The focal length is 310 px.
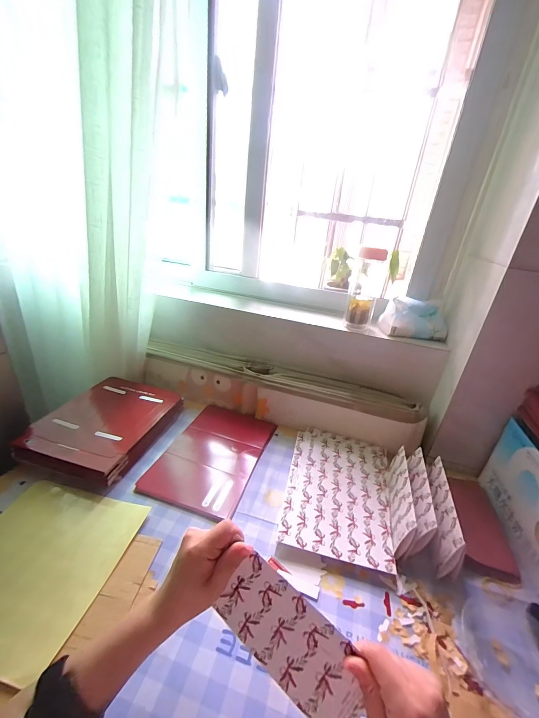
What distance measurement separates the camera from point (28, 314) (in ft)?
2.614

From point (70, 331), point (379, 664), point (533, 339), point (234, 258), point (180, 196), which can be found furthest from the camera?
point (234, 258)

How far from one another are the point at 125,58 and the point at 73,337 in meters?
0.663

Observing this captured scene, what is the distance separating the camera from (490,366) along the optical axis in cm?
55.1

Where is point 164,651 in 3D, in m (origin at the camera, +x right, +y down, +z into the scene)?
(-0.117, 0.327, 0.341)

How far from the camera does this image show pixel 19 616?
1.154 ft

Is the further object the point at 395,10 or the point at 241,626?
the point at 395,10

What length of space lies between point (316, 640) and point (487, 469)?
509 millimetres

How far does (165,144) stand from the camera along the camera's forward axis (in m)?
0.632

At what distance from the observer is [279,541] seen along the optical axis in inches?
18.22

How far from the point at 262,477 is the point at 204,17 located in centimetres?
92.9

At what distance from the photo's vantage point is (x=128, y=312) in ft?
2.322

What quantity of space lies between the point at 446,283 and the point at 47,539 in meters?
0.899

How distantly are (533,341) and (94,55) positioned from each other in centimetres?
86.2

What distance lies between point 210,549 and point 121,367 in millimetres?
610

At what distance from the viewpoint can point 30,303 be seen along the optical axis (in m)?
0.791

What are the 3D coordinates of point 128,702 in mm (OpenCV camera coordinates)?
(-140, 341, 303)

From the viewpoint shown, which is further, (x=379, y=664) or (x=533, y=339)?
(x=533, y=339)

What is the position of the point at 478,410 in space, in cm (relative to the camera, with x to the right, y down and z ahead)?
(40.1, 9.8, 58.6)

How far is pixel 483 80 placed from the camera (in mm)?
565

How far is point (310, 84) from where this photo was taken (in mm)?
878

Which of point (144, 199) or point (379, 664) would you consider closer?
point (379, 664)

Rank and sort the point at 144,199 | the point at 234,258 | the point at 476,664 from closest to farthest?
the point at 476,664
the point at 144,199
the point at 234,258
